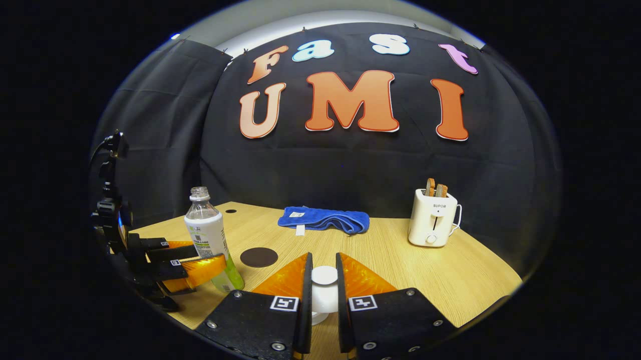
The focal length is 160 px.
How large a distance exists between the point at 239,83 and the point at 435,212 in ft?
3.832

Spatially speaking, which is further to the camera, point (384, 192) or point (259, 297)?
point (384, 192)

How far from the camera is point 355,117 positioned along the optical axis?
54.3 cm

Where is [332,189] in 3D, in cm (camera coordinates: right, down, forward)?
(4.2, 2.8, 63.8)

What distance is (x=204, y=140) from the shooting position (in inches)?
30.61

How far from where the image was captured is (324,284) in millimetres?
99

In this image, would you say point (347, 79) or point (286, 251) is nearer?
point (286, 251)

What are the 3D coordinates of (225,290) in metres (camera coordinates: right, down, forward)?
(-0.170, 0.213, 0.180)

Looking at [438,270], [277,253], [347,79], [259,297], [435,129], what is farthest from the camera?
[347,79]

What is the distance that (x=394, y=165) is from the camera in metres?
0.537

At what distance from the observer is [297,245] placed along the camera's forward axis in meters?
0.425

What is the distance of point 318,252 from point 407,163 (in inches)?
17.71

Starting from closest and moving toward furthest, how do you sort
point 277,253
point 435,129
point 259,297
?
point 259,297
point 277,253
point 435,129

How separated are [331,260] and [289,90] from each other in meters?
0.752

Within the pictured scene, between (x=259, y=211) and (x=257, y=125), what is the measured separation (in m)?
0.464

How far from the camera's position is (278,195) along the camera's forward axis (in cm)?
71.3

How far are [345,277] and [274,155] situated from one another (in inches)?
25.73

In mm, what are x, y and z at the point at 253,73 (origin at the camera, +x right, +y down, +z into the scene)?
(-406, -740, 664)

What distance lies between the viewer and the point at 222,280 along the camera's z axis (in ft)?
0.592

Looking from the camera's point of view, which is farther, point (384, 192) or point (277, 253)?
point (384, 192)

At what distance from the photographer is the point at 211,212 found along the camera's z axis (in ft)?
0.620

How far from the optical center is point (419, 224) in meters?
0.366

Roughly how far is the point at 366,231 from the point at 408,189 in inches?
9.29
